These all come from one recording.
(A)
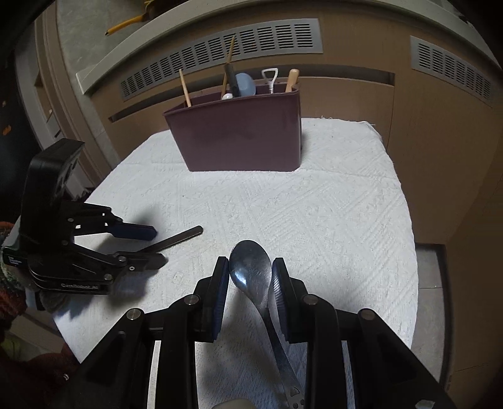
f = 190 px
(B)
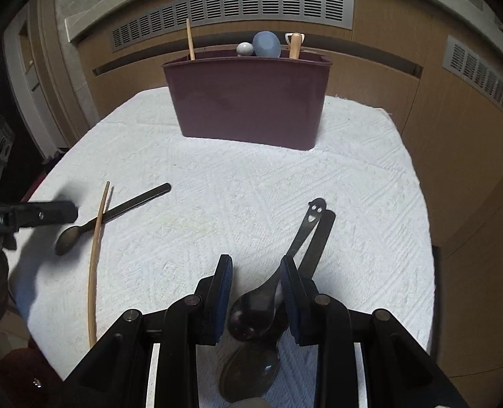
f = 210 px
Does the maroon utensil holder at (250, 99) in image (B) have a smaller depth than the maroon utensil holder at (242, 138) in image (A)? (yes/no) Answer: Yes
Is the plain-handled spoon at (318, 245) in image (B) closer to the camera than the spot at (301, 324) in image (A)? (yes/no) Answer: No
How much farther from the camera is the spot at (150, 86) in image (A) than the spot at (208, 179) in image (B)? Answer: 7.9 inches
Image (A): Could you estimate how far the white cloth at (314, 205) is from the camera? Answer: 8.0 inches
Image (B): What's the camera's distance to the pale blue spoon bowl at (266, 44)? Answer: 7.6 inches
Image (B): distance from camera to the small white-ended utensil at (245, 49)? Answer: 7.7 inches
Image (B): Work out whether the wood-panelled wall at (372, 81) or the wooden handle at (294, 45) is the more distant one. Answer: The wood-panelled wall
